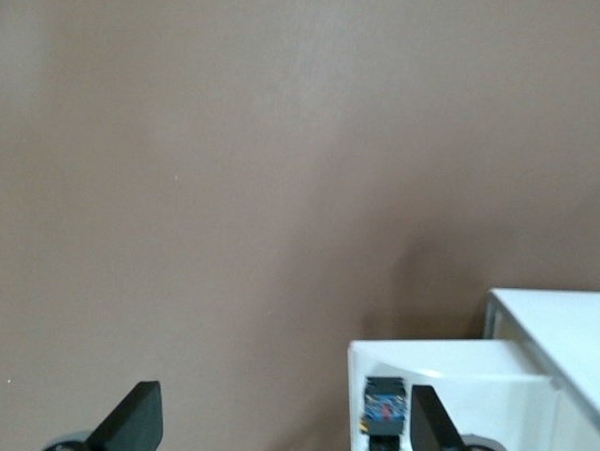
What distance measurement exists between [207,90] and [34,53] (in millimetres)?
167

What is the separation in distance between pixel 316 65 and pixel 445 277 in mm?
239

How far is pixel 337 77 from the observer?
39.3 centimetres

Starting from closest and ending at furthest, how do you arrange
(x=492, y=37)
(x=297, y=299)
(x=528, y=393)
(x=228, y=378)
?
1. (x=528, y=393)
2. (x=492, y=37)
3. (x=297, y=299)
4. (x=228, y=378)

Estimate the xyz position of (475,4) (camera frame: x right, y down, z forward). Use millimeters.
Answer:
(152, -190, 367)

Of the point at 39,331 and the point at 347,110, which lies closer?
the point at 347,110

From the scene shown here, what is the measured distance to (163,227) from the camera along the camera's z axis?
44.3cm

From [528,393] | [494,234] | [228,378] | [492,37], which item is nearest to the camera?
[528,393]

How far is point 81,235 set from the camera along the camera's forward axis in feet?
1.489

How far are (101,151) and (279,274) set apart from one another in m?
0.214

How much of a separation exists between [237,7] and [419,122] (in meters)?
0.193

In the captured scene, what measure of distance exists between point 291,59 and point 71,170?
0.245 m

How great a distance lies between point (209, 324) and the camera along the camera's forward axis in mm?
462

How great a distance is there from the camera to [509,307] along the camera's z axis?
0.372 metres

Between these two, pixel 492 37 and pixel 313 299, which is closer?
pixel 492 37

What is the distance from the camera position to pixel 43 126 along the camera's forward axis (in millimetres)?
432

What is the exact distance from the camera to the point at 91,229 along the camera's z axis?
0.451 m

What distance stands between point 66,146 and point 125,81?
9.0cm

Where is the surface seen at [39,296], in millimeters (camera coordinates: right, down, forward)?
(-285, 78, 475)

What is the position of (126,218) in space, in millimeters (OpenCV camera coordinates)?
(-176, -6, 445)

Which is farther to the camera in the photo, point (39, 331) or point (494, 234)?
point (39, 331)

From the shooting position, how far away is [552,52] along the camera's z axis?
368mm

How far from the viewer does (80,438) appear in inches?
20.17
